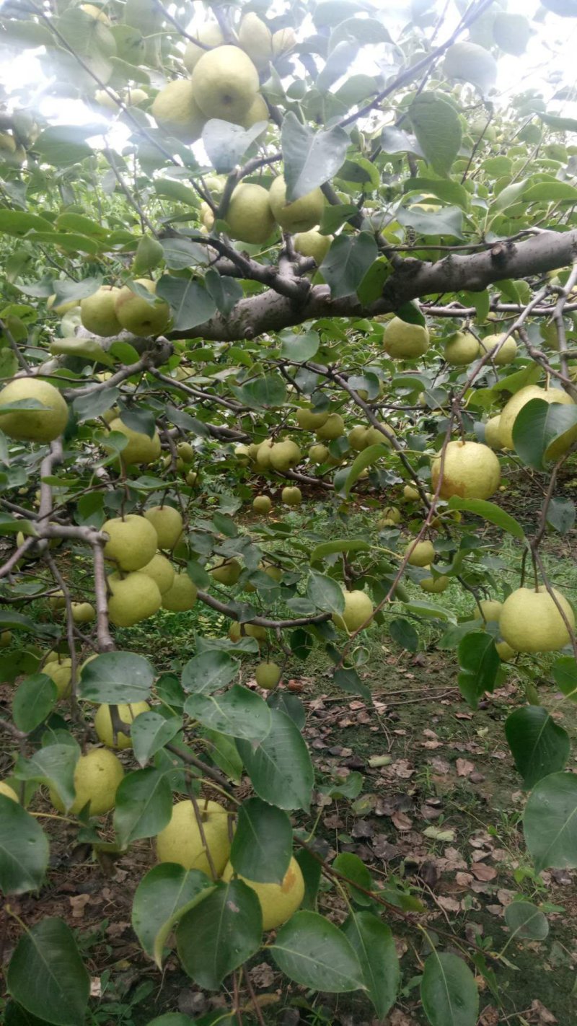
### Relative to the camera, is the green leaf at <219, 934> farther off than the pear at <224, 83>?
No

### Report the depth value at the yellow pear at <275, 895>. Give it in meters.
0.703 meters

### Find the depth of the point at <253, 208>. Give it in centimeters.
86.3 centimeters

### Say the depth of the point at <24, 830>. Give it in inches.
23.2 inches

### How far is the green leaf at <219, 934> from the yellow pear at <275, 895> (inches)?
4.2 inches

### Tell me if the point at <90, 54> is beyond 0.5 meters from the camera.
Yes

